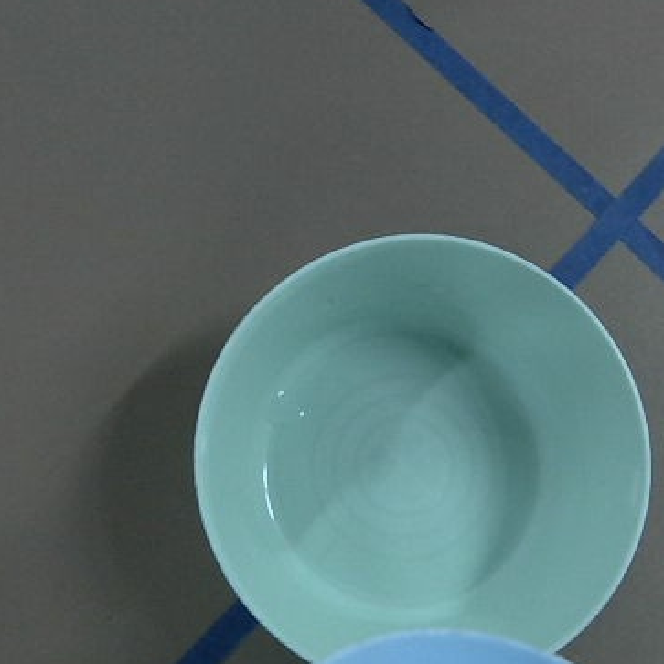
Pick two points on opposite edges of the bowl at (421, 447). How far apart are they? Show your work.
Real size ≈ 12.0 cm
Opposite edges: (194, 454), (647, 434)
Size in the image = sqrt((647 - 194)^2 + (454 - 434)^2) = 453 px
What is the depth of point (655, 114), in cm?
28.8
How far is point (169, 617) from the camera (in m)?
0.251
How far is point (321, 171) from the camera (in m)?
0.274
